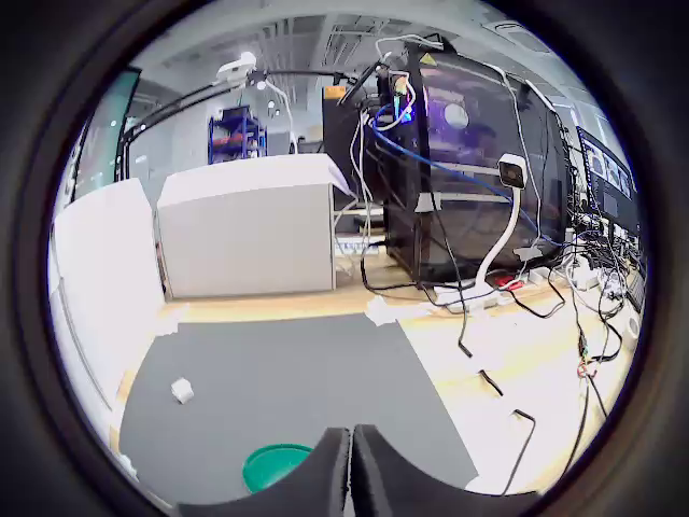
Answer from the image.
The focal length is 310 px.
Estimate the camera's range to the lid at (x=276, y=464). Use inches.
7.8 inches
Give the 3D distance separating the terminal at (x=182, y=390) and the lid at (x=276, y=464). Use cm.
14.3 centimeters
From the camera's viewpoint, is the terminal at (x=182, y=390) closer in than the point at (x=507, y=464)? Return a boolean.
false
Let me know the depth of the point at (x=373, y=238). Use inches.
33.0 inches
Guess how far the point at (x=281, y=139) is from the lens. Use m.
4.571 meters
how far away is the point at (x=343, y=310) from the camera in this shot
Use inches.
18.8 inches
